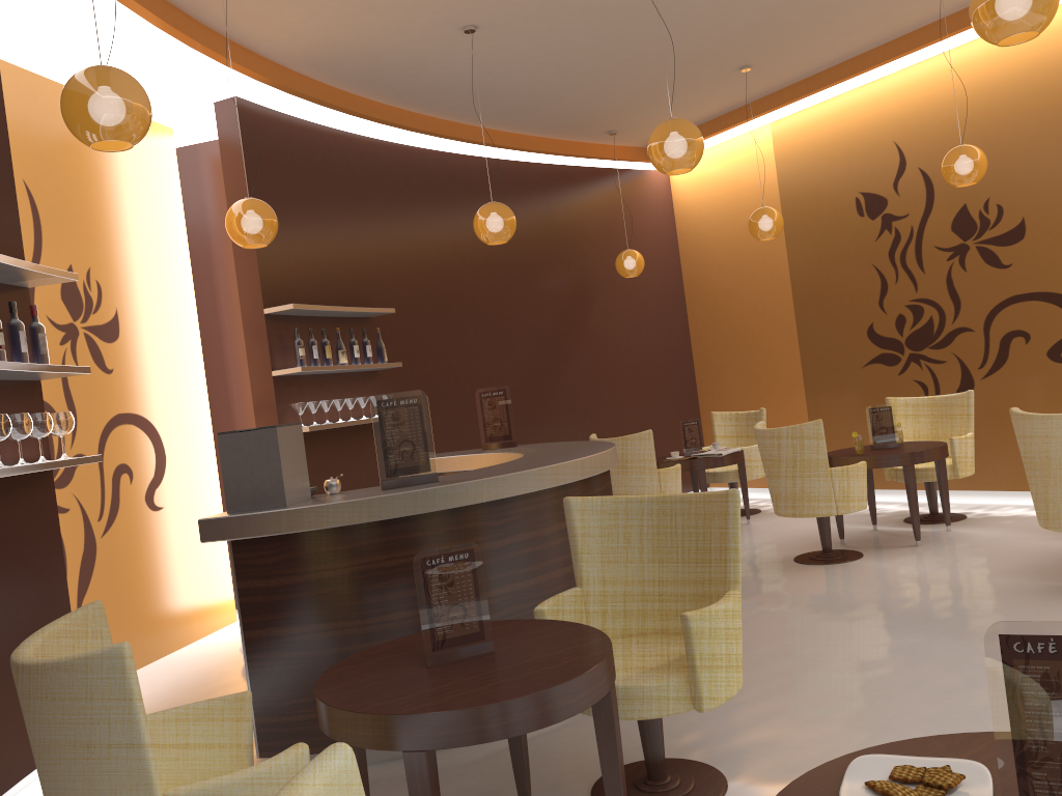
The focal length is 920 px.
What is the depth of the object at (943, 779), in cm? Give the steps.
Opposite edges: (924, 774), (960, 783)
Actual span ≈ 6.1 cm
Span in the image = √((960 - 924)² + (783 - 774)²) = 37 px
Depth = focal length × actual span / span in the image = 920 × 6.1 / 37 = 151.7 cm
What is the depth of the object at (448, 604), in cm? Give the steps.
Opposite edges: (445, 549), (461, 658)
Actual span ≈ 32.8 cm
Span in the image = √((461 - 445)² + (658 - 549)²) = 110 px
Depth = focal length × actual span / span in the image = 920 × 32.8 / 110 = 274.3 cm
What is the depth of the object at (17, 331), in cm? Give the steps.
Opposite edges: (12, 301), (19, 362)
Actual span ≈ 27.0 cm
Span in the image = √((19 - 12)² + (362 - 301)²) = 61 px
Depth = focal length × actual span / span in the image = 920 × 27.0 / 61 = 407.2 cm
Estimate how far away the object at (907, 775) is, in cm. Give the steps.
Opposite edges: (890, 772), (923, 775)
Actual span ≈ 5.8 cm
Span in the image = √((923 - 890)² + (775 - 772)²) = 33 px
Depth = focal length × actual span / span in the image = 920 × 5.8 / 33 = 161.7 cm
